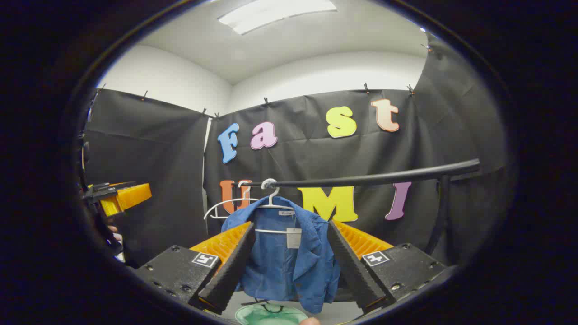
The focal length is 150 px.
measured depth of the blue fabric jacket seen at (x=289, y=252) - 43 cm
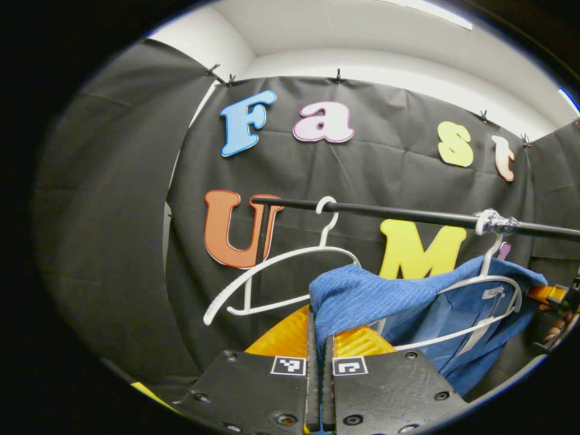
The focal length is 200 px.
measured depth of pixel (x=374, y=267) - 53 cm
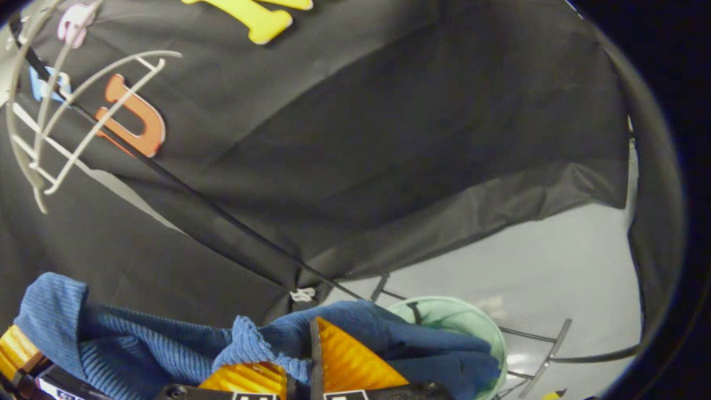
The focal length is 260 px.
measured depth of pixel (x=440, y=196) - 94 cm
